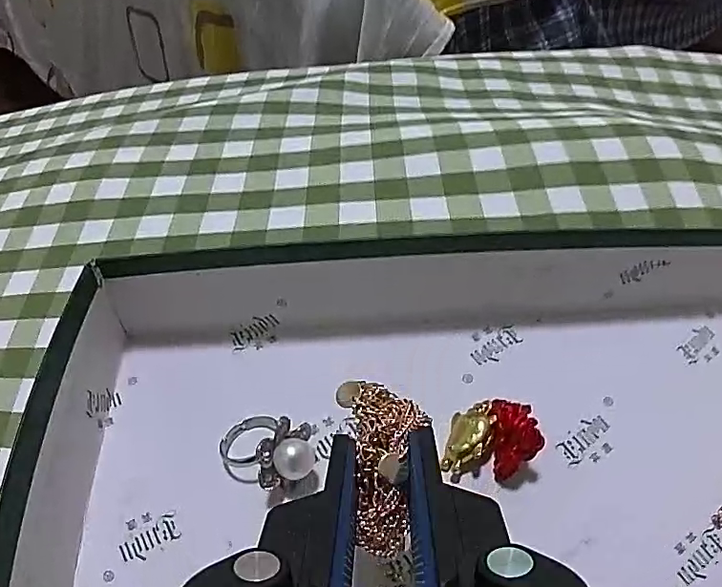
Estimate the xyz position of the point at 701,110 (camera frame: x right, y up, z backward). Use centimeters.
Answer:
(23.0, 12.6, -33.6)

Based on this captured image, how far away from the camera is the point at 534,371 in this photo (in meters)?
0.175

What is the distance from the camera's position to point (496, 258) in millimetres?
173

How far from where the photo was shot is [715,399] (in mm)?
161

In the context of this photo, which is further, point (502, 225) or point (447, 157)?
point (447, 157)

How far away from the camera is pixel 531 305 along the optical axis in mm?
185

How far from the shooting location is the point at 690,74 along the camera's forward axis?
14.08 inches

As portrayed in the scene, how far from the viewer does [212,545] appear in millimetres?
142

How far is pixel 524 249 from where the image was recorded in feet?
0.562

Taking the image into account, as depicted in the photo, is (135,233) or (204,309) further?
(135,233)

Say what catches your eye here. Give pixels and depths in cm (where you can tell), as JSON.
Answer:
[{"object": "shallow white tray", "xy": [501, 263], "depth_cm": 17.4}, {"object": "gold chain", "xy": [383, 464]}, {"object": "pearl ring", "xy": [272, 447]}]

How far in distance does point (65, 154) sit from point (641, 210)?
0.947ft

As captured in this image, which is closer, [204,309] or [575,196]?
[204,309]

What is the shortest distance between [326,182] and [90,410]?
14.0cm

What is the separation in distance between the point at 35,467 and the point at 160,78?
0.668 m

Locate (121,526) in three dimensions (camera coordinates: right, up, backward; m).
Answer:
(-0.068, -0.065, -0.146)

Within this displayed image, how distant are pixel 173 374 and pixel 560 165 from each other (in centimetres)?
18.0

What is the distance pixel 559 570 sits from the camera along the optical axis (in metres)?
0.074
